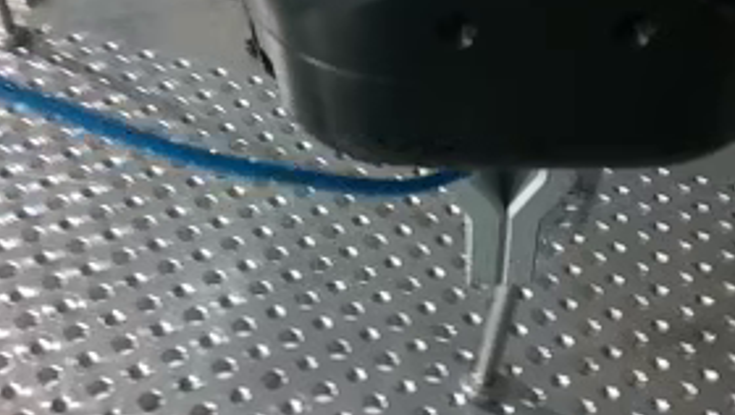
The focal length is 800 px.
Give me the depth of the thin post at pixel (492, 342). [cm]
about 28.6 cm

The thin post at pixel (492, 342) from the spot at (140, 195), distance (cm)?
about 18.2 cm

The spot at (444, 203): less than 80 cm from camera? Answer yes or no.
yes

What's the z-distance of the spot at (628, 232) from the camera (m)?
about 0.374 m

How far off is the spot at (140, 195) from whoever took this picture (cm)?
about 37.6 cm

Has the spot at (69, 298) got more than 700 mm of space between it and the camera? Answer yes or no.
no

